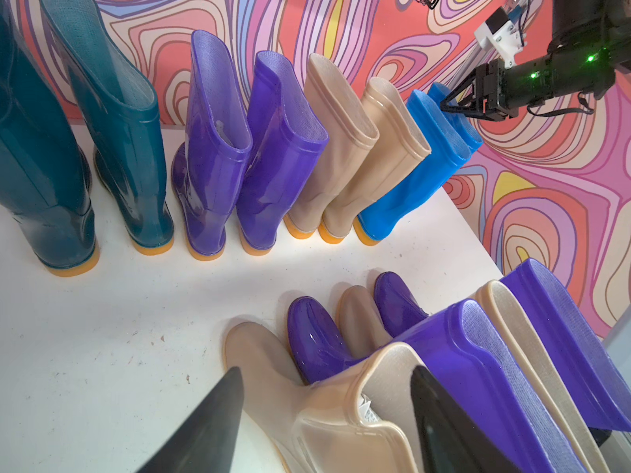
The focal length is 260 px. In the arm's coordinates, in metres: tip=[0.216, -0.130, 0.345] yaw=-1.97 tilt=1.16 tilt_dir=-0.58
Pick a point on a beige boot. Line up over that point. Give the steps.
Beige boot: at (331, 97)
Where the gripper would land: (226, 431)
Gap right in the picture ~ 0.032 m
Gap up in the picture ~ 0.325 m
Picture right, in the arm's axes = (cos(yaw), sin(yaw)) = (cos(-1.97), sin(-1.97)) = (-0.389, -0.921)
Picture up, in the arm's axes = (-sin(yaw), cos(yaw)) = (0.921, -0.389)
Move = gap right * picture right + gap up * picture up = 0.032 * (-0.389, -0.921) + 0.325 * (0.921, -0.389) = (0.287, -0.156) m
New position = tip + move = (0.216, -0.130) + (0.287, -0.156) = (0.503, -0.286) m
Distance to move = sqrt(0.287**2 + (-0.156)**2) = 0.327 m
Lined up already (within 0.02 m)? 0.327 >= 0.02, so no
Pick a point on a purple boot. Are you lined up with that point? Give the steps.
Purple boot: at (211, 161)
Where the gripper would land: (226, 431)
Gap right in the picture ~ -0.082 m
Gap up in the picture ~ 0.194 m
Picture right, in the arm's axes = (cos(yaw), sin(yaw)) = (cos(-1.97), sin(-1.97)) = (-0.389, -0.921)
Picture up, in the arm's axes = (-sin(yaw), cos(yaw)) = (0.921, -0.389)
Move = gap right * picture right + gap up * picture up = -0.082 * (-0.389, -0.921) + 0.194 * (0.921, -0.389) = (0.211, 0.000) m
New position = tip + move = (0.216, -0.130) + (0.211, 0.000) = (0.427, -0.130) m
Distance to move = sqrt(0.211**2 + 0.000**2) = 0.211 m
Lined up (within 0.02 m)? 0.211 >= 0.02, so no
